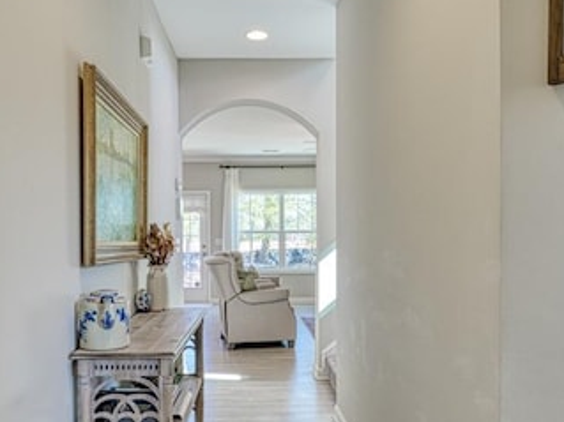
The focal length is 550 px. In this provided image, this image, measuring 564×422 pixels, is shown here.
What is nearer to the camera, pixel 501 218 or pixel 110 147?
pixel 501 218

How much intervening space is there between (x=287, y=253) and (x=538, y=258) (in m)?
9.46

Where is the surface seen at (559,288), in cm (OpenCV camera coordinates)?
(55, 16, 111)

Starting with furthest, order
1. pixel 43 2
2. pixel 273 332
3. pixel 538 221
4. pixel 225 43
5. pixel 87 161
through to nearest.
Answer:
pixel 273 332
pixel 225 43
pixel 87 161
pixel 43 2
pixel 538 221

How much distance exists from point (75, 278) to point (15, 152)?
64 cm

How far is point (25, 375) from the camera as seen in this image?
1.46m

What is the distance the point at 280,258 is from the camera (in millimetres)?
10570

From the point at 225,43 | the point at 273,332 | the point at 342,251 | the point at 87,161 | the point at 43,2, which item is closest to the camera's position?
the point at 43,2

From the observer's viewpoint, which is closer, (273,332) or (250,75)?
(250,75)

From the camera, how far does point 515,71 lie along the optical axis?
1.24 m

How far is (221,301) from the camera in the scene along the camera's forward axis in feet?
20.7

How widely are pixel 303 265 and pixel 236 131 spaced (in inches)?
147

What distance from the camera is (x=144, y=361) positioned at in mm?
1877

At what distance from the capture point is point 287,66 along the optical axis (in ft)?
15.9

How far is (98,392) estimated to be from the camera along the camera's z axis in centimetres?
192

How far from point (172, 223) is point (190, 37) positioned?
143cm

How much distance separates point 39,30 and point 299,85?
339 centimetres

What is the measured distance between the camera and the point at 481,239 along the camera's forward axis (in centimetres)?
137

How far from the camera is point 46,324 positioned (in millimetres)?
1640

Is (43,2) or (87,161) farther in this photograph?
(87,161)

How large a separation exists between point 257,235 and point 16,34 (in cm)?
909

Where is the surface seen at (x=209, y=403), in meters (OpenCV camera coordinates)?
(-0.55, 1.46, 4.03)

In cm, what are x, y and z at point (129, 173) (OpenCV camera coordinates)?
(-74, -18, 266)
